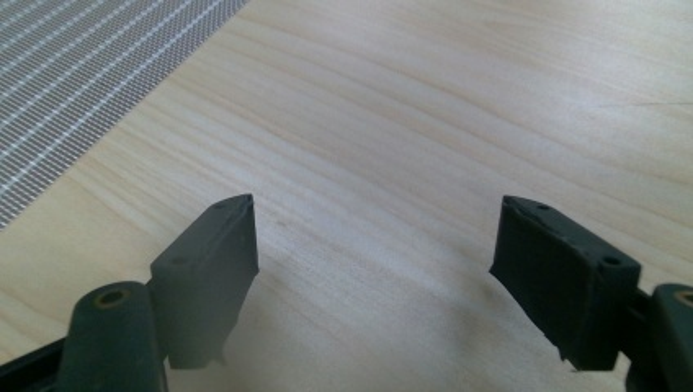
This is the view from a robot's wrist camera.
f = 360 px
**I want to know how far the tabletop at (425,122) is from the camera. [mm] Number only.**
140

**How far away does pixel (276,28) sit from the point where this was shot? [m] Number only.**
0.166

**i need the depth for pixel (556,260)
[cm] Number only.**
7.3

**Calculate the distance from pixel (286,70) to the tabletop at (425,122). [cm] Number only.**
6.4

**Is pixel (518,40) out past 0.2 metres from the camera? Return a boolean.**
False

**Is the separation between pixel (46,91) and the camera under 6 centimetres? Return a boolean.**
False

